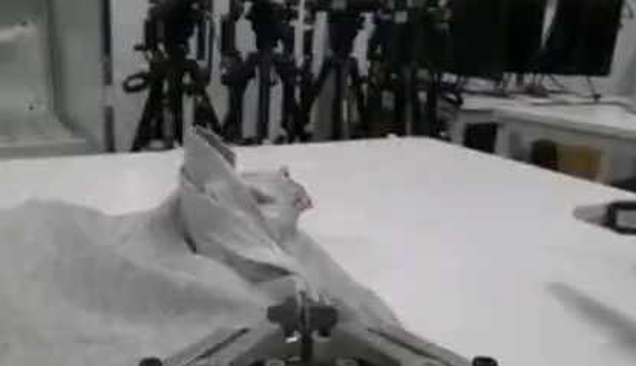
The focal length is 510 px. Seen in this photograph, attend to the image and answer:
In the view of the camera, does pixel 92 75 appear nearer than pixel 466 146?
Yes

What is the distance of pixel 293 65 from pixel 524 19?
2.912ft

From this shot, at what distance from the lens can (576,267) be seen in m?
0.419

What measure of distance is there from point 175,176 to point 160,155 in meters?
0.100

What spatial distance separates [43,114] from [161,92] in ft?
0.940

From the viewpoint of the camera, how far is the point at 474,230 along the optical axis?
0.482 metres

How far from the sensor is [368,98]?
1474mm

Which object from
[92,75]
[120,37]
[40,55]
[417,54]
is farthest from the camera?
[417,54]

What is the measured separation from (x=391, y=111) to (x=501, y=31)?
0.446 meters

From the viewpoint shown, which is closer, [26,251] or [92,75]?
[26,251]

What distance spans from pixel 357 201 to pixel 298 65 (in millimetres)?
1188

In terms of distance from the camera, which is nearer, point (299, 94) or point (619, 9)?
point (299, 94)

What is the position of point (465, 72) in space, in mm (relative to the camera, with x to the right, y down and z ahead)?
(520, -394, 1868)

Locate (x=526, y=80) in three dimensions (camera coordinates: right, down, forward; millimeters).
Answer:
(864, -429, 2205)

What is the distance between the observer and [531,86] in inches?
84.77

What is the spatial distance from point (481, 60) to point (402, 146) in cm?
109.7

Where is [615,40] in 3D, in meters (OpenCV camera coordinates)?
(1.105, -0.533, 1.999)

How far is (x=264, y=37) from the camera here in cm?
133.5

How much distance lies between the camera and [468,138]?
170.1cm

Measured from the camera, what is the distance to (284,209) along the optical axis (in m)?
0.337

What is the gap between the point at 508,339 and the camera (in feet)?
0.993

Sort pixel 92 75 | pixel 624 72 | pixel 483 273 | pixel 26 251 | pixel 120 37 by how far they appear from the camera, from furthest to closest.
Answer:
1. pixel 624 72
2. pixel 120 37
3. pixel 92 75
4. pixel 483 273
5. pixel 26 251

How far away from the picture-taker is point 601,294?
1.223ft
